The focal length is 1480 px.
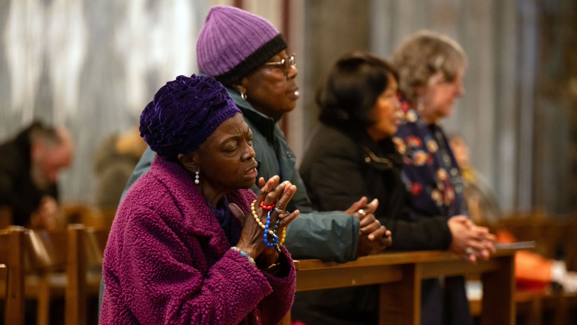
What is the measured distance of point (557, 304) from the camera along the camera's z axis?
37.8ft

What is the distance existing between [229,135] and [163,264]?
0.44 m

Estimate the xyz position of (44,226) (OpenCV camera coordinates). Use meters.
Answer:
(-1.78, 0.47, 10.77)

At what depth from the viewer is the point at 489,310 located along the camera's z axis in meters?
6.98

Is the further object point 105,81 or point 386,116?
point 105,81

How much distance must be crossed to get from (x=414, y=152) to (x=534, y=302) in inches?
178

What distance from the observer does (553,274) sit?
38.5 ft

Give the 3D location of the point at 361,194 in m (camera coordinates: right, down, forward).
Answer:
(0.28, 0.13, 5.75)

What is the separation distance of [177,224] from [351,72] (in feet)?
8.63

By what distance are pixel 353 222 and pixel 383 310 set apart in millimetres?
1057

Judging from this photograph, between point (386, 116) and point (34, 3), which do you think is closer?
point (386, 116)

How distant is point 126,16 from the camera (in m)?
17.4

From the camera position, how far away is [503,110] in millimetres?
21109

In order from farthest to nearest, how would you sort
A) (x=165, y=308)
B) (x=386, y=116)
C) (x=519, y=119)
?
(x=519, y=119) > (x=386, y=116) > (x=165, y=308)

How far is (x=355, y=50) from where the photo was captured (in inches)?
608

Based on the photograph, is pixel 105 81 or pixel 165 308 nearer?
pixel 165 308

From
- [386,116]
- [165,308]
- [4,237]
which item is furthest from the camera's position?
[386,116]

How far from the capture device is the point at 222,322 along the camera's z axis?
3564mm

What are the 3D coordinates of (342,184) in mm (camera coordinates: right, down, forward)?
(208, 83, 5695)

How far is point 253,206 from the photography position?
3801 millimetres

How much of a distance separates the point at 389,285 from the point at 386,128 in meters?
0.72

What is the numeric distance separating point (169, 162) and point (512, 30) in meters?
17.6

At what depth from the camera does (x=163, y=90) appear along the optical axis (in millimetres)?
3801
